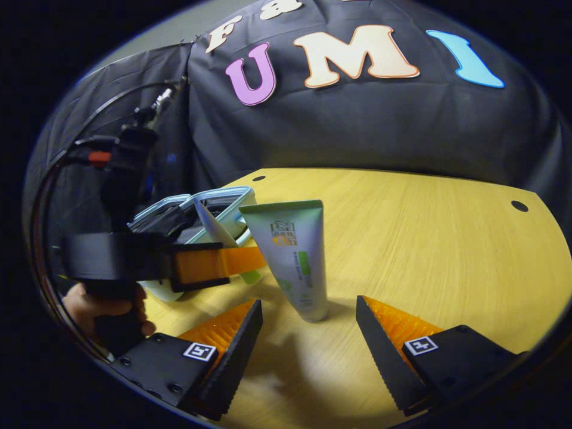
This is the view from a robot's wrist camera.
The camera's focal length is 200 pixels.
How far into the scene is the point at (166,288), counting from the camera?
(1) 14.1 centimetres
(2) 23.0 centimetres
(2) 23.0 centimetres
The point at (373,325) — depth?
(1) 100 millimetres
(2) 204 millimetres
(1) 100 millimetres
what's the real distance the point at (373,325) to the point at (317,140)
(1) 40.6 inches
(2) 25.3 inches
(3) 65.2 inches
(2) 25.3 inches
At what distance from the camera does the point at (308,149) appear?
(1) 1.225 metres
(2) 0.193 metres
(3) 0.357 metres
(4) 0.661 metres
(4) 0.661 metres
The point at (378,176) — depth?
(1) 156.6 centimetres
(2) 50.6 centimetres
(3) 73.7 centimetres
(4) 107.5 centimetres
(2) 50.6 centimetres
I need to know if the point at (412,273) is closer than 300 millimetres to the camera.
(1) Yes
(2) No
(1) Yes
